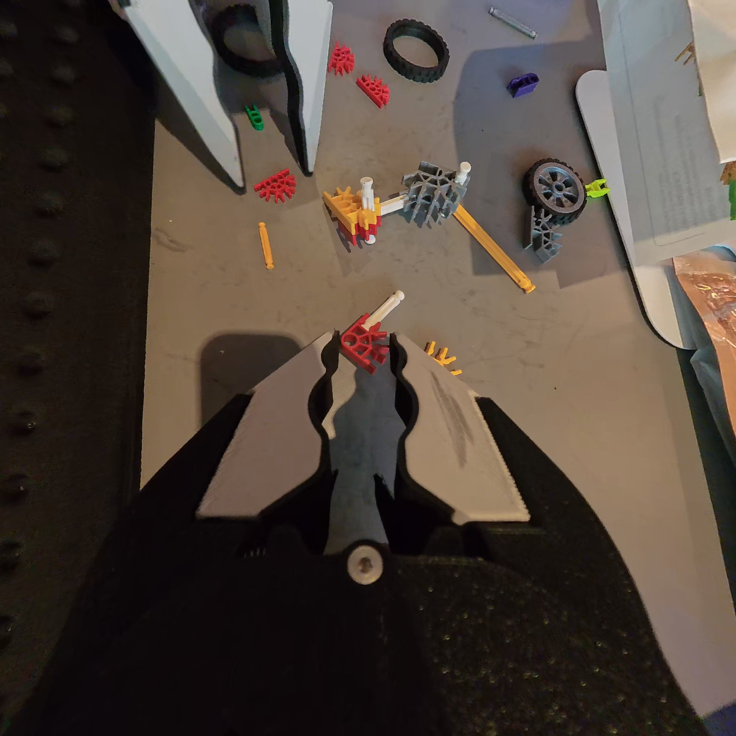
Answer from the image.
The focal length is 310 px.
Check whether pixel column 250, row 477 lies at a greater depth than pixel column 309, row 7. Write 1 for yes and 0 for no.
0
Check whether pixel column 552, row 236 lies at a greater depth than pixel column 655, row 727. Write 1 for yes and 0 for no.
1
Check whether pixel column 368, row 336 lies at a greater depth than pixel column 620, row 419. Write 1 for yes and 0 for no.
0
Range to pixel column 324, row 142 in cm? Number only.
18.4
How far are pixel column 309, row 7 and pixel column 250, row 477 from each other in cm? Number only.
18.3
